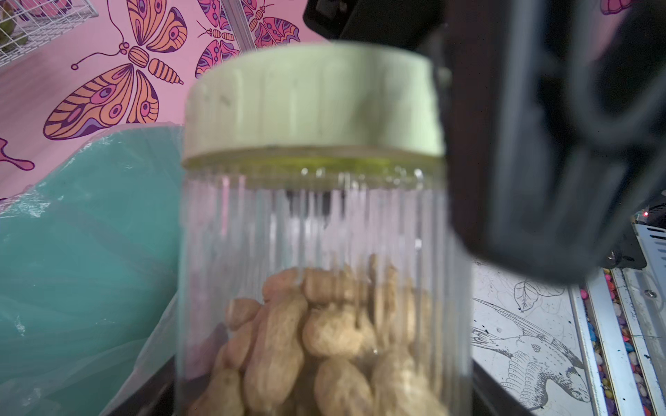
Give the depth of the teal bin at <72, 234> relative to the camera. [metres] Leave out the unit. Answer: 0.221
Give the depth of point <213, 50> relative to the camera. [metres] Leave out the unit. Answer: 0.597
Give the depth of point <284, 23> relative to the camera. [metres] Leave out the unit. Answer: 0.603
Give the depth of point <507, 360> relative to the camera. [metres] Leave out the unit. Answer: 0.280
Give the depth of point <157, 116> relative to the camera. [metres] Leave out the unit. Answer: 0.507
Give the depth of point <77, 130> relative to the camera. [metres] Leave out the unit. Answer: 0.397
